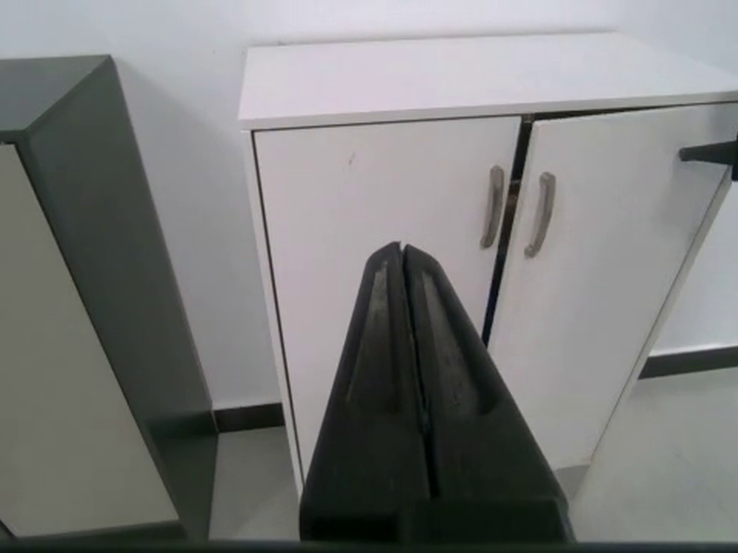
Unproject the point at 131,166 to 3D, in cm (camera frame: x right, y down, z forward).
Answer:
(-31.8, -14.8, 67.4)

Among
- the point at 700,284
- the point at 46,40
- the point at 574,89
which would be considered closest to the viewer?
the point at 574,89

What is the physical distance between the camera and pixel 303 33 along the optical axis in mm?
660

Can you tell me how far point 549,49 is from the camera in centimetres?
62.6

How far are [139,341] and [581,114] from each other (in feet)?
1.912

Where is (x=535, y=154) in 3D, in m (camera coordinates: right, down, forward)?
(0.164, -0.120, 0.497)

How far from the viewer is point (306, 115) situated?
439 mm

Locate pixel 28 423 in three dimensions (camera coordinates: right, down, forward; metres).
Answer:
(-0.413, 0.178, 0.602)

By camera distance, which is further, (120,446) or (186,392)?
(186,392)

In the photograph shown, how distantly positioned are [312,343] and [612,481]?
0.732 m

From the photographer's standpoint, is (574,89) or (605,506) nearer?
(574,89)

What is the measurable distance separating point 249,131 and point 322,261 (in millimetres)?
152

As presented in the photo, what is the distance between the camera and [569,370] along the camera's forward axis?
2.323 feet

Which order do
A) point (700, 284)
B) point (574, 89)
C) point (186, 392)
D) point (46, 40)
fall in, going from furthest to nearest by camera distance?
point (700, 284) → point (186, 392) → point (46, 40) → point (574, 89)

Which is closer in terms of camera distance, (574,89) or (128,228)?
(574,89)

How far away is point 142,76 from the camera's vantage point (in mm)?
659

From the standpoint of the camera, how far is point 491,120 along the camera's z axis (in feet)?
1.546

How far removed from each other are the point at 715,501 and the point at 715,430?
16.2 cm

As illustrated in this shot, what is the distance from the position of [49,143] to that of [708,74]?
0.668 m

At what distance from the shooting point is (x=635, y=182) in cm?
53.6

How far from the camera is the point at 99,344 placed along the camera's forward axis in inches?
21.66

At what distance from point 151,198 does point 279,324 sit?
0.340 m

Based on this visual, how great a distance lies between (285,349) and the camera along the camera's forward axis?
591mm
